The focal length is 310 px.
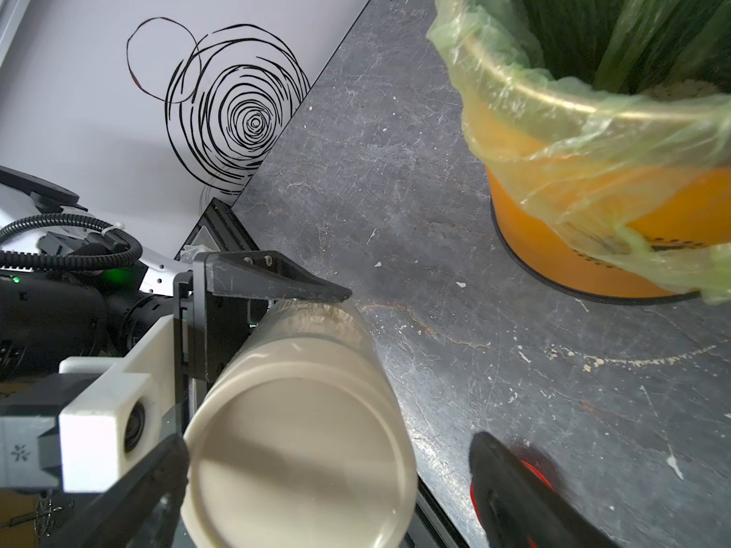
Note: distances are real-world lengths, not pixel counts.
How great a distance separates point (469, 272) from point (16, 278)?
1.320ft

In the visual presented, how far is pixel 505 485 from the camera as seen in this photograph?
0.269 ft

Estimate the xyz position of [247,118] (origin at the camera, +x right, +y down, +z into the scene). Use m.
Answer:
(-0.255, -0.311, 0.629)

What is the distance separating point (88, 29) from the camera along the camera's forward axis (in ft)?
1.328

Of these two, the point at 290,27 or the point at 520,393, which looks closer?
the point at 520,393

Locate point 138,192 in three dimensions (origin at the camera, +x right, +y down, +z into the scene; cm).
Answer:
(-46.1, -15.3, 56.7)

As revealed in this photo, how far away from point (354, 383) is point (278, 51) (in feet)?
2.277

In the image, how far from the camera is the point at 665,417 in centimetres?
29.5

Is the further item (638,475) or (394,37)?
(394,37)

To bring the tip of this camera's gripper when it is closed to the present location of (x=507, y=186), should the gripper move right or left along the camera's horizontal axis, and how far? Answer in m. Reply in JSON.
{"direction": "right", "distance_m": 0.089}

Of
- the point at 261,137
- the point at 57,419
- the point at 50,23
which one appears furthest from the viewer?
the point at 261,137

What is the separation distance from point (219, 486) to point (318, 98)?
63.2cm

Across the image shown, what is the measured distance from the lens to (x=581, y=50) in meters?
0.298

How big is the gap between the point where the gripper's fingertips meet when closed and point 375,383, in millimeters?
22

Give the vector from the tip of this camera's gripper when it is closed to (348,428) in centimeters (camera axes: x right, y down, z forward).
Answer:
(0.5, -0.4, 0.3)

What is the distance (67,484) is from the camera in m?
0.095

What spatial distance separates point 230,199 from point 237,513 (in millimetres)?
718

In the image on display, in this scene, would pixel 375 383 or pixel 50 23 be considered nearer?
pixel 375 383

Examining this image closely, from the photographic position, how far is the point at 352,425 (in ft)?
0.322

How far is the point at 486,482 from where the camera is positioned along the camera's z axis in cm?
9.2

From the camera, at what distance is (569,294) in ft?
1.132

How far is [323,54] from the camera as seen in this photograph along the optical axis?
0.657 m

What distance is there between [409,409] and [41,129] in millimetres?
674

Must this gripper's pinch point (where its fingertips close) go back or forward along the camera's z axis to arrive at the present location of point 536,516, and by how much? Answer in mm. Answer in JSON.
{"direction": "back", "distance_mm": 23}

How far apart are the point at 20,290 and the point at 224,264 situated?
110 mm

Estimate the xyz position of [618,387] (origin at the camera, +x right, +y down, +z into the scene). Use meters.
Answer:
(0.230, 0.097, 0.312)

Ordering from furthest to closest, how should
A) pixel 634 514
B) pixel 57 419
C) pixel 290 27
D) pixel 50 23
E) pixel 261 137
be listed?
1. pixel 261 137
2. pixel 290 27
3. pixel 50 23
4. pixel 634 514
5. pixel 57 419
